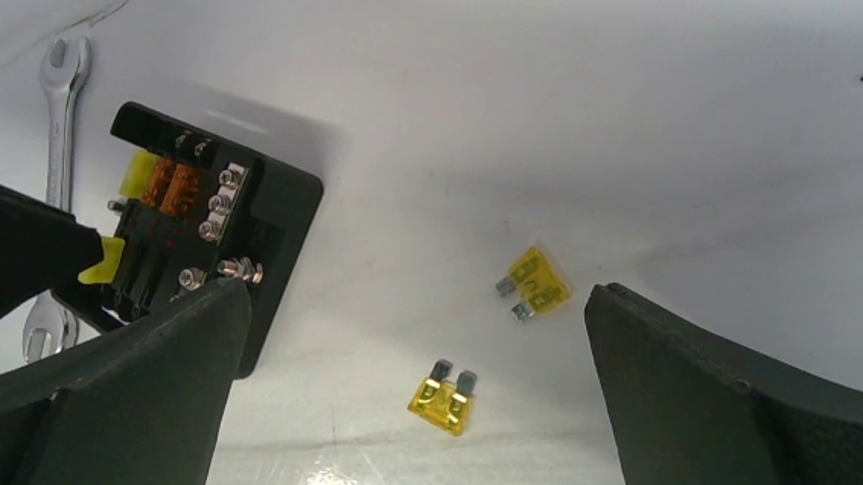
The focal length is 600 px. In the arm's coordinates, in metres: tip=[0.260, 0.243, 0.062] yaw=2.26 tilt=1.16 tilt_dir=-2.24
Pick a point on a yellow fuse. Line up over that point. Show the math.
Yellow fuse: pixel (443, 402)
Spot straight below the gripper: (478, 310)
Error right in the picture ≈ -0.012 m
Error up in the picture ≈ -0.027 m
Picture right, in the arm's axes = (cos(yaw), sin(yaw)) = (cos(2.26), sin(2.26)) = (-0.636, 0.772)
Picture up, in the arm's axes = (-sin(yaw), cos(yaw)) = (-0.772, -0.636)
Move = error right × picture right + error up × picture up = -0.012 × (-0.636, 0.772) + (-0.027) × (-0.772, -0.636) = (0.028, 0.008) m
New position = tip + move = (0.260, 0.243) + (0.028, 0.008) = (0.288, 0.251) m
Length of the move = √(0.028² + 0.008²) = 0.029 m
Lined up to begin with (within 0.02 m)? 0.029 ≥ 0.02, so no
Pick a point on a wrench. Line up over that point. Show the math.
Wrench: pixel (50, 332)
Spot straight below the gripper: (478, 310)
Error right in the picture ≈ -0.213 m
Error up in the picture ≈ -0.001 m
Picture right, in the arm's axes = (cos(yaw), sin(yaw)) = (cos(2.26), sin(2.26)) = (-0.636, 0.772)
Picture up, in the arm's axes = (-sin(yaw), cos(yaw)) = (-0.772, -0.636)
Move = error right × picture right + error up × picture up = -0.213 × (-0.636, 0.772) + (-0.001) × (-0.772, -0.636) = (0.136, -0.164) m
New position = tip + move = (0.260, 0.243) + (0.136, -0.164) = (0.396, 0.079) m
Length of the move = √(0.136² + (-0.164)²) = 0.213 m
Lined up to begin with (within 0.02 m)? 0.213 ≥ 0.02, so no
